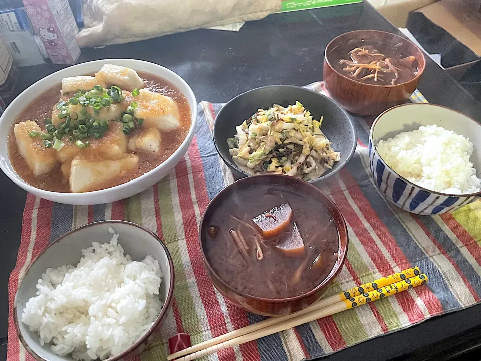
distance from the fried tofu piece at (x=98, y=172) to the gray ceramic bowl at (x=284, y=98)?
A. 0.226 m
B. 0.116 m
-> A
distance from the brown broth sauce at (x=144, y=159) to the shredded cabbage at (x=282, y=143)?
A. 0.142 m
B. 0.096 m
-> A
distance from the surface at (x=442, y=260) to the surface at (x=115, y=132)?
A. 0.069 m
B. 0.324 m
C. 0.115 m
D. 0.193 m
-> B
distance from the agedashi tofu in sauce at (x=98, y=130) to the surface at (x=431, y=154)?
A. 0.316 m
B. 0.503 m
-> A
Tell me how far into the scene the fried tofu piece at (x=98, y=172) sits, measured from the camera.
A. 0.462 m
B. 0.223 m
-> A
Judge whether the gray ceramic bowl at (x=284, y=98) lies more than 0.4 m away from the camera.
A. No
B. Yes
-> B
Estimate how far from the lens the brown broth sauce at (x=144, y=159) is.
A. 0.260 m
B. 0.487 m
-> B
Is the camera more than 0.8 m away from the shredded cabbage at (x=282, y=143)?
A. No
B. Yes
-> A
